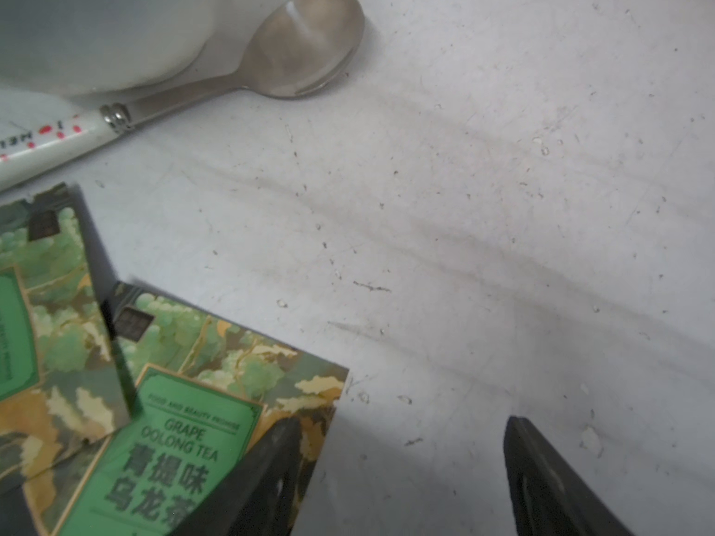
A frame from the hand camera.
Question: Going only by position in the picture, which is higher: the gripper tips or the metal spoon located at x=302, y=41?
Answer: the metal spoon located at x=302, y=41

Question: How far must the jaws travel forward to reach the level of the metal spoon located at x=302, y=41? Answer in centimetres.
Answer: 7.6 centimetres

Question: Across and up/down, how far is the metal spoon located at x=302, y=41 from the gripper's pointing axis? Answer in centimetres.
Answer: 3.9 centimetres left; 10.4 centimetres up

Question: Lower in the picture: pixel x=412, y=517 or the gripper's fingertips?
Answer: pixel x=412, y=517

